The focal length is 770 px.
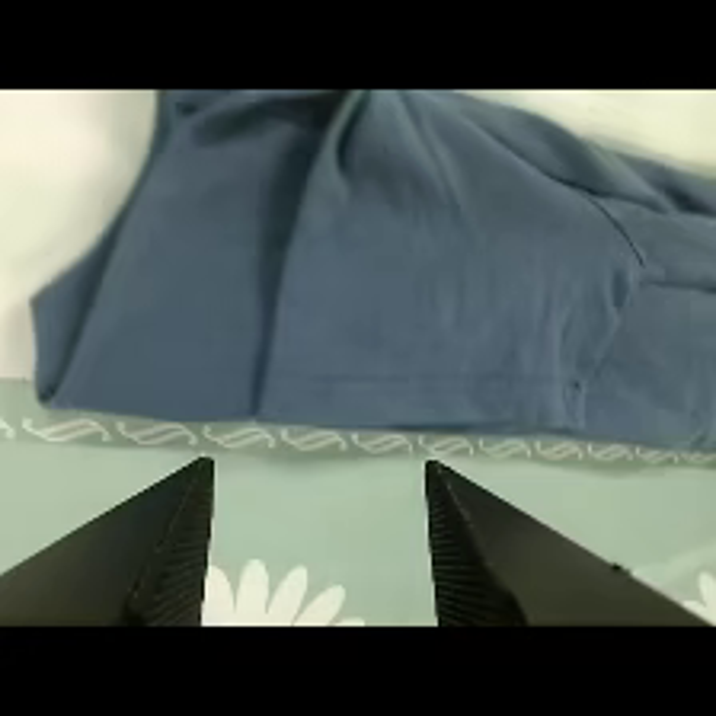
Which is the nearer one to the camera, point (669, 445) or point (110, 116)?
point (110, 116)

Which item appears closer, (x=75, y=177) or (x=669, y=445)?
(x=75, y=177)

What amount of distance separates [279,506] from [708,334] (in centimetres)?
27.3

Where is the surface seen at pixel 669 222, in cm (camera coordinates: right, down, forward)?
(18.1, -8.0, 41.3)

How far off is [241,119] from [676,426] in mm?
292

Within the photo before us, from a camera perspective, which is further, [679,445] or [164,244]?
[679,445]

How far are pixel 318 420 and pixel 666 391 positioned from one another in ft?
0.696

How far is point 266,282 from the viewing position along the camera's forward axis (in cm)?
32.6

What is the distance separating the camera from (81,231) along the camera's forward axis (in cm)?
29.4

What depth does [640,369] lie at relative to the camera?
0.419 meters

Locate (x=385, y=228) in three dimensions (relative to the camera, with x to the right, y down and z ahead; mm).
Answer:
(23, -65, 348)

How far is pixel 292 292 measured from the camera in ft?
1.088

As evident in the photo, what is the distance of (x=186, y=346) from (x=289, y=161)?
0.090 meters

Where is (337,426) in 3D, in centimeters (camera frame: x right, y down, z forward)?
(0.2, 2.5, 34.3)

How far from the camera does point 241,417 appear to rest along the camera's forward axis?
32.4 centimetres

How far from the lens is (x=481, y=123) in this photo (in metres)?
0.363

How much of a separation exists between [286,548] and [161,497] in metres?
0.237

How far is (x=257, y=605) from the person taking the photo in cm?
32.7

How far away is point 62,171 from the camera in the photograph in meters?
0.291

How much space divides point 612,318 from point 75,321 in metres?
0.273

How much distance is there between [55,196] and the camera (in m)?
0.290
